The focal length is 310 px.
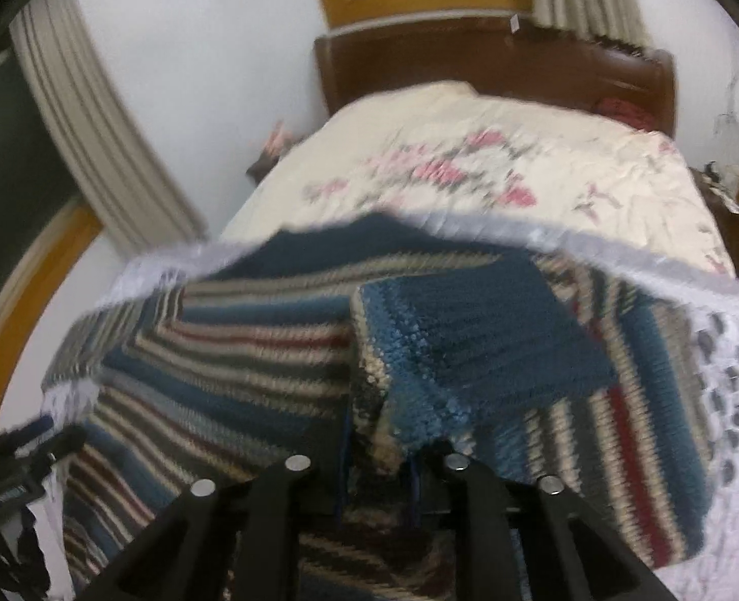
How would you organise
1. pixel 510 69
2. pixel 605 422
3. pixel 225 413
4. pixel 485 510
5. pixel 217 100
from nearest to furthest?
pixel 485 510 < pixel 605 422 < pixel 225 413 < pixel 510 69 < pixel 217 100

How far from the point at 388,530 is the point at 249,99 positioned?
82.81 inches

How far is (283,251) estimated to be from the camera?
0.308 meters

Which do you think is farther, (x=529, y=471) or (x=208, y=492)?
(x=529, y=471)

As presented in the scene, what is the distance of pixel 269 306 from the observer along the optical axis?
264 mm

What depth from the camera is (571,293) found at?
170 millimetres

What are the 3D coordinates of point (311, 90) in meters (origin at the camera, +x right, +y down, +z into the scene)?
(-0.347, -1.251, 1.533)

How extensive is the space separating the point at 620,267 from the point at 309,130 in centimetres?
196.0

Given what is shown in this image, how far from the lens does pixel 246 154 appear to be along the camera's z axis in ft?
5.435

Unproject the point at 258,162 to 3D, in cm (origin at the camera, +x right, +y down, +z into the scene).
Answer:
(-68.2, -85.6, 170.9)

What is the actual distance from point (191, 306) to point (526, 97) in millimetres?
1537

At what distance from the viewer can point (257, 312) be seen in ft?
0.876

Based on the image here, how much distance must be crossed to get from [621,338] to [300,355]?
211 mm

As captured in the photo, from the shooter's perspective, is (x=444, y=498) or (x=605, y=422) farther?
(x=605, y=422)

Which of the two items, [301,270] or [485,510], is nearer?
[485,510]

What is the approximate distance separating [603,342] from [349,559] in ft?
0.609

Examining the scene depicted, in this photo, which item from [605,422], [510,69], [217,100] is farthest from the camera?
[217,100]

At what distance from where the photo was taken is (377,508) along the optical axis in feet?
0.433

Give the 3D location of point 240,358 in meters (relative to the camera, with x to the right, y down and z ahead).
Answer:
(-0.106, 0.046, 0.237)

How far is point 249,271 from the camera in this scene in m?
0.323

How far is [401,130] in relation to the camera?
1016 mm

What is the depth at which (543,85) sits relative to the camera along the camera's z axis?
101.6cm
